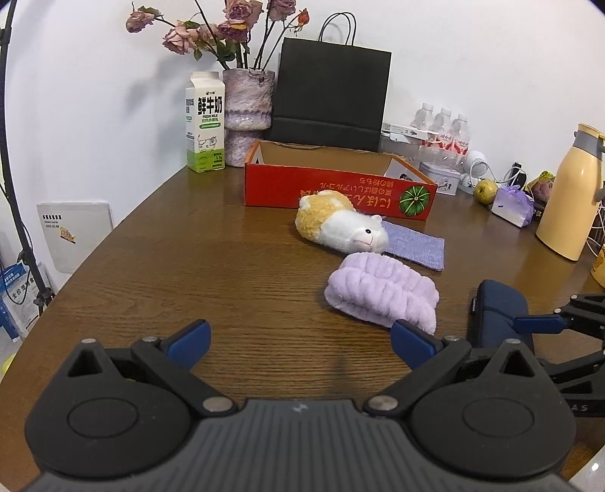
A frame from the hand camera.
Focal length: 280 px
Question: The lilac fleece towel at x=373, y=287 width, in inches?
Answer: 2 inches

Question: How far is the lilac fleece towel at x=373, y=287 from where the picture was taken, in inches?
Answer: 9 inches

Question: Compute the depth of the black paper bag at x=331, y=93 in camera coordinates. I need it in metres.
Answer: 0.56 metres

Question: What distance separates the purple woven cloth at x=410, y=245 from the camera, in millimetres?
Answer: 380 millimetres

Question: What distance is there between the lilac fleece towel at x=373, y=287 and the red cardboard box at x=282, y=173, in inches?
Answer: 10 inches

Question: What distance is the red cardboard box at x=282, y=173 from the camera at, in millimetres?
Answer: 412 millimetres

